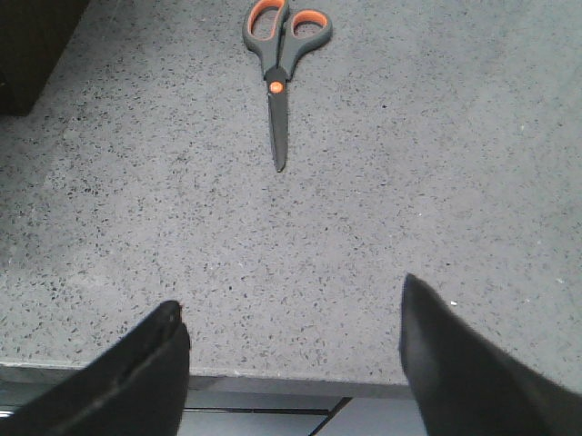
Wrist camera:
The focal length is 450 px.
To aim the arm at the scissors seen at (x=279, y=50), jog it 1.3 cm to the left and 6.2 cm up.
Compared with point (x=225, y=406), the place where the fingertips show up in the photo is higher.
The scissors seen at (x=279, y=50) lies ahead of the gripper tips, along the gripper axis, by 31.0 cm.
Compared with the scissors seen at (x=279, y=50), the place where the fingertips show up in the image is lower.
